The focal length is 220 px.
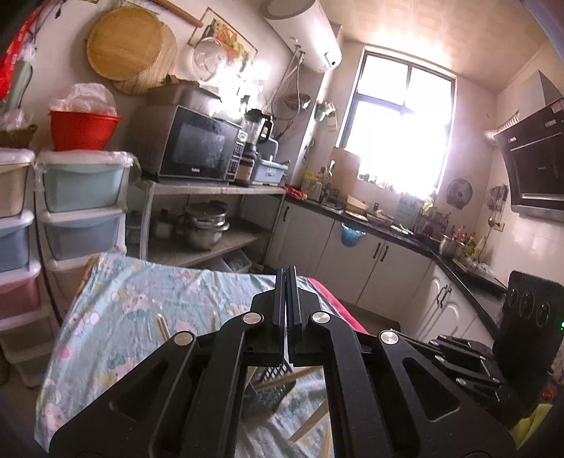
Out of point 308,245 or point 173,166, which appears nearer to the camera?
point 173,166

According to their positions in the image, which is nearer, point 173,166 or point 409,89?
point 173,166

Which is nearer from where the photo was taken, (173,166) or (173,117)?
(173,117)

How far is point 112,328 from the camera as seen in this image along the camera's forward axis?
1.018ft

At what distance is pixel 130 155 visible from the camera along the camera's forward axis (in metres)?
0.536

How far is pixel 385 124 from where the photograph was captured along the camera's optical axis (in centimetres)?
190.6

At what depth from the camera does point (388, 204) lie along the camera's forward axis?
74.60 inches

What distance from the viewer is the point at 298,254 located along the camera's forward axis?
1.718 metres

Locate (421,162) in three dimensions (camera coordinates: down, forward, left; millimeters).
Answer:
(-624, 1790, -1409)

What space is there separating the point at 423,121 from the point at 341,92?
0.929 m

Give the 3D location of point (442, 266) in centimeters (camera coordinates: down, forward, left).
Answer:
(26.7, 110.4, -103.8)

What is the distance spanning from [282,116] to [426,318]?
76.30 inches

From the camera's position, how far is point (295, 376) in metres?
0.250

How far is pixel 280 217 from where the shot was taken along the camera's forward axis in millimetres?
1740

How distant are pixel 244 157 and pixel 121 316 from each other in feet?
3.150

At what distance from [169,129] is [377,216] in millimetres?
1644

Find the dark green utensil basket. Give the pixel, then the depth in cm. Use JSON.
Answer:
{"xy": [273, 391], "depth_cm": 24.4}

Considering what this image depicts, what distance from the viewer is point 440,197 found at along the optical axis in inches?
65.95
